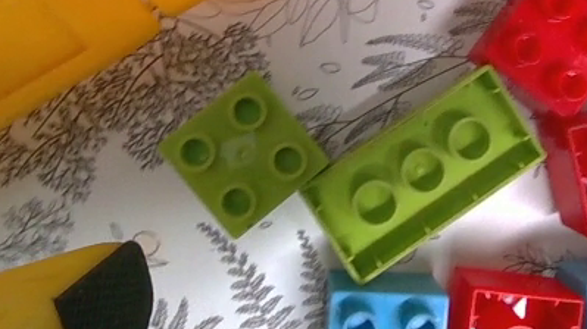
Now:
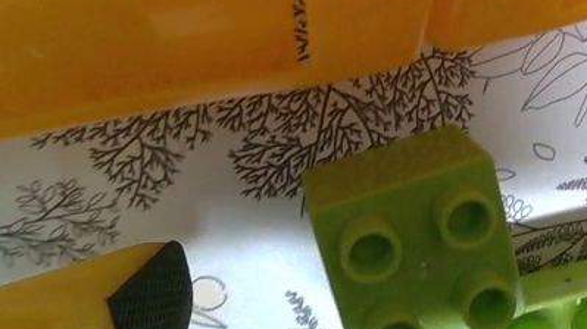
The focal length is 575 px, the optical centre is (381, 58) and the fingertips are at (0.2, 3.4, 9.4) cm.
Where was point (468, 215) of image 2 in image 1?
[251, 110]
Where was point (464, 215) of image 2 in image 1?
[249, 111]
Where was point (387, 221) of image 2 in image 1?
[200, 130]
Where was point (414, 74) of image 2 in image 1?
[218, 52]
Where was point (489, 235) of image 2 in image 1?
[264, 117]
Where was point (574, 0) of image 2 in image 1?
out of view
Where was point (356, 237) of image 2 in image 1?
[182, 143]
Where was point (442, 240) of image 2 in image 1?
[234, 128]
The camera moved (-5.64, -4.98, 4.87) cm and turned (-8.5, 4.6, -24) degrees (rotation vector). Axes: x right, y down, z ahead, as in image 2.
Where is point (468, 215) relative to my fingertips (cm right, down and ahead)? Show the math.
In image 1: (251, 110)
Lens distortion: small
Corrected for the turn = (251, 110) rotated by (8.5, -4.6, 24) degrees = (210, -42)
Disparity in x = 210 − 468 = -258 px
Pixels from centre = 210 − 381 = -171 px
Depth = (focal length × move right − pixels from centre × move ahead) ÷ disparity = (575 × (-5.64) − (-171) × 4.87) ÷ (-258) = (-3243 − (-832.77)) ÷ (-258) = -2410.23 ÷ (-258) = 9.3 cm
Right of the camera = (x − centre x) × depth ÷ focal length = (468 − 381) × 9.3 ÷ 575 = 1.4 cm
Down from the camera = (y − centre y) × depth ÷ focal length = (215 − 58) × 9.3 ÷ 575 = 2.5 cm
Offset = (right, down, depth) − fingertips = (1.4, 2.5, 9.3) − (0.2, 3.4, 9.4) = (1.2, -0.9, -0.1) cm
Between the fingers? yes
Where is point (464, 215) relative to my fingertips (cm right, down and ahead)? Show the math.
In image 1: (249, 111)
Lens distortion: small
Corrected for the turn = (249, 111) rotated by (8.5, -4.6, 24) degrees = (207, -41)
Disparity in x = 207 − 464 = -257 px
Pixels from centre = 207 − 381 = -174 px
Depth = (focal length × move right − pixels from centre × move ahead) ÷ disparity = (575 × (-5.64) − (-174) × 4.87) ÷ (-257) = (-3243 − (-847.38)) ÷ (-257) = -2395.62 ÷ (-257) = 9.3 cm
Right of the camera = (x − centre x) × depth ÷ focal length = (464 − 381) × 9.3 ÷ 575 = 1.3 cm
Down from the camera = (y − centre y) × depth ÷ focal length = (215 − 58) × 9.3 ÷ 575 = 2.5 cm
Offset = (right, down, depth) − fingertips = (1.3, 2.5, 9.3) − (0.2, 3.4, 9.4) = (1.1, -0.9, -0.1) cm
Between the fingers? yes
